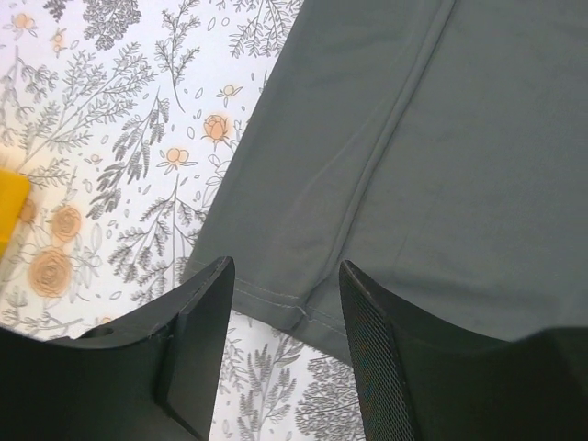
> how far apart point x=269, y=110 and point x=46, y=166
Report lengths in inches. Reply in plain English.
The Euclidean distance from point x=269, y=110 to point x=46, y=166 measures 7.5 inches.
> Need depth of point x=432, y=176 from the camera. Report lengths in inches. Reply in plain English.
Point x=432, y=176 is at a depth of 9.3 inches.
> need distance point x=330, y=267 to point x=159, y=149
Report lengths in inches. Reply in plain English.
Measured in 3D, the distance from point x=330, y=267 to point x=159, y=149 is 6.1 inches.
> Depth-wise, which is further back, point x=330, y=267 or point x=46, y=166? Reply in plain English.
Out of point x=330, y=267 and point x=46, y=166, the one further from the camera is point x=46, y=166.
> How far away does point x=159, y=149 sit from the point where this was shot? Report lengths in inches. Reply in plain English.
In camera coordinates, point x=159, y=149 has a depth of 10.8 inches.
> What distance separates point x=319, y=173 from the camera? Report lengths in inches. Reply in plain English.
From the look of it, point x=319, y=173 is 9.8 inches from the camera.
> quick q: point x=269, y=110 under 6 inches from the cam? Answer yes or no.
No
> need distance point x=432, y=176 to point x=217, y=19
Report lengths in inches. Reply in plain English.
A straight line from point x=432, y=176 to point x=217, y=19 would be 7.8 inches long.
